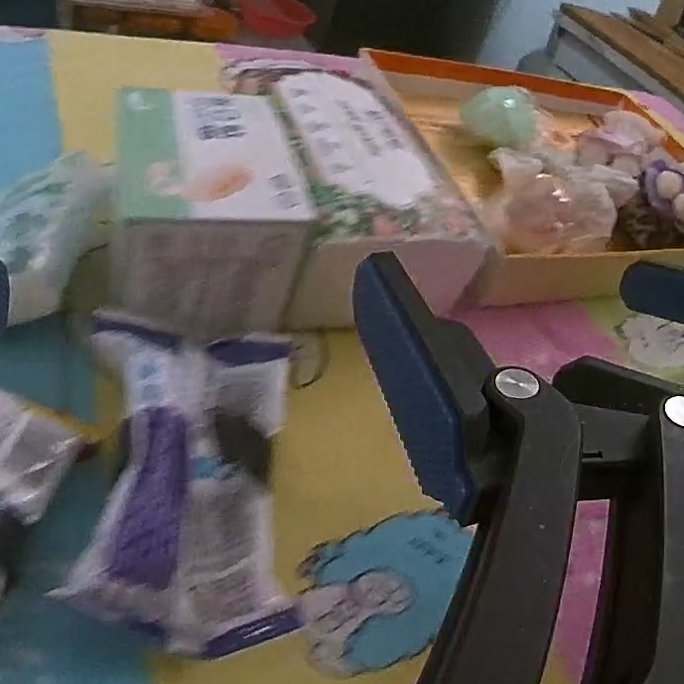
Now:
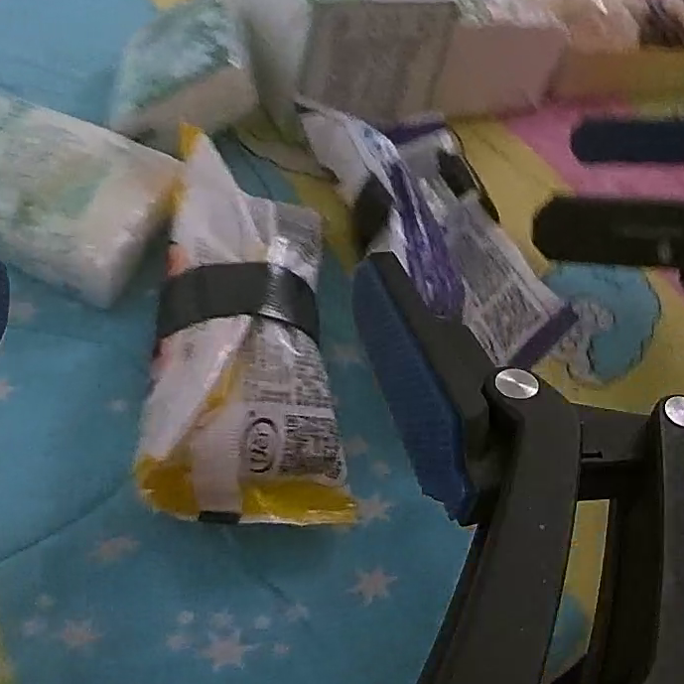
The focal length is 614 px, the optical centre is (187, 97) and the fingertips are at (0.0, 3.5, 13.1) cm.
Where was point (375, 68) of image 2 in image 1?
[208, 283]
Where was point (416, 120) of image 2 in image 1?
[257, 339]
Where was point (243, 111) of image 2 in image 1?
[45, 312]
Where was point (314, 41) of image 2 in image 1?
[128, 254]
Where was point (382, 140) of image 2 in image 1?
[172, 375]
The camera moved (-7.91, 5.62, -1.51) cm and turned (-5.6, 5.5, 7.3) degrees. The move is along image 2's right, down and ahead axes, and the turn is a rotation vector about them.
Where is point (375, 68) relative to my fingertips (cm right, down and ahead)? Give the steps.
Same point in image 1: (208, 283)
Lens distortion: small
Without the rotation = (208, 283) rotated by (5.6, -5.5, -7.3) degrees = (168, 219)
Parallax in x = 168 - 375 = -207 px
Pixels from centre = 168 - 187 = -19 px
Depth = (focal length * move right - pixels from centre * move ahead) / parallax = (614 * (-7.91) - (-19) * (-1.51)) / (-207) = (-4856.74 - 28.69) / (-207) = -4885.43 / (-207) = 23.6 cm
Right of the camera: about 7.5 cm
Down from the camera: about -1.2 cm
From the fingertips = (right, down, depth) - fingertips = (7.5, -1.2, 23.6) - (0.0, 3.5, 13.1) = (7.5, -4.7, 10.5) cm
Between the fingers? no
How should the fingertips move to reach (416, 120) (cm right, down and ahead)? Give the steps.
Same point in image 1: (257, 339)
Lens distortion: large, but it has little effect on this depth
Without the rotation = (257, 339) rotated by (5.6, -5.5, -7.3) degrees = (222, 264)
Parallax in x = 222 - 416 = -194 px
Pixels from centre = 222 - 187 = 35 px
Depth = (focal length * move right - pixels from centre * move ahead) / parallax = (614 * (-7.91) - 35 * (-1.51)) / (-194) = (-4856.74 - (-52.85)) / (-194) = -4803.89 / (-194) = 24.8 cm
Right of the camera: about 9.7 cm
Down from the camera: about 1.0 cm
From the fingertips = (right, down, depth) - fingertips = (9.7, 1.0, 24.8) - (0.0, 3.5, 13.1) = (9.7, -2.5, 11.7) cm
Between the fingers? no
